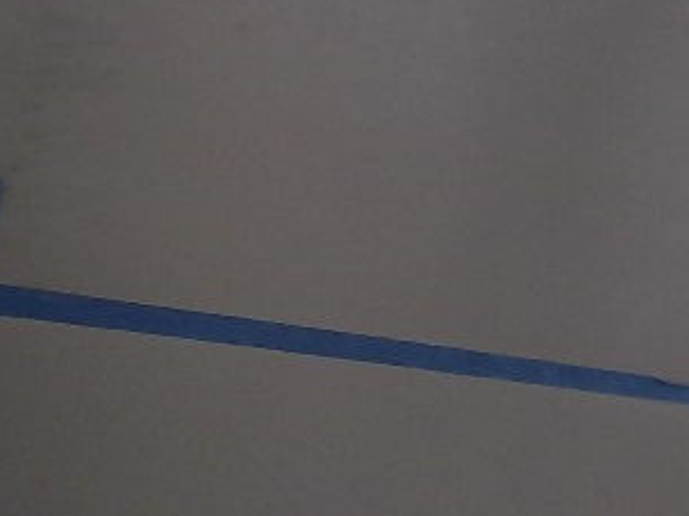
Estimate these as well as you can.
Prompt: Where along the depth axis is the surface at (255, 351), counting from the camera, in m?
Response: 0.381m or so.

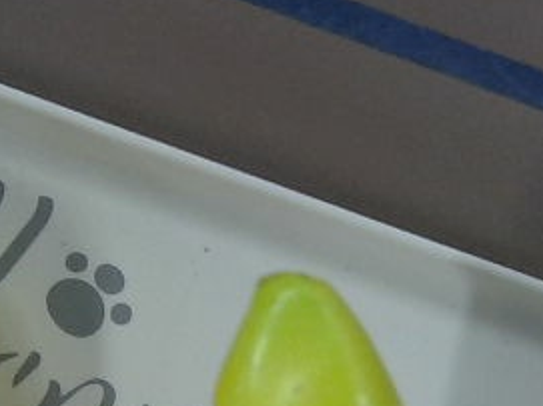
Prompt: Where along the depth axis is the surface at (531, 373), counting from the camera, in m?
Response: 0.221m or so.

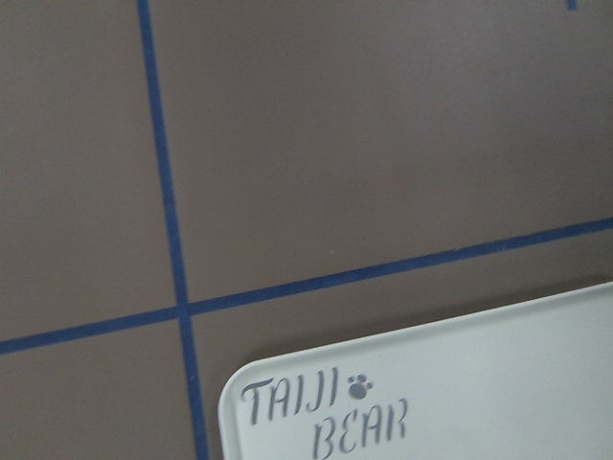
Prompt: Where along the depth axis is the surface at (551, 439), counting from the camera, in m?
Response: 0.364m or so.

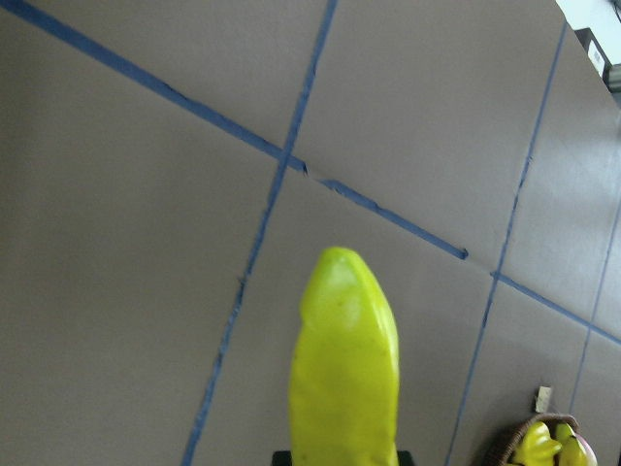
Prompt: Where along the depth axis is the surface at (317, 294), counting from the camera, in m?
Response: 0.145m or so.

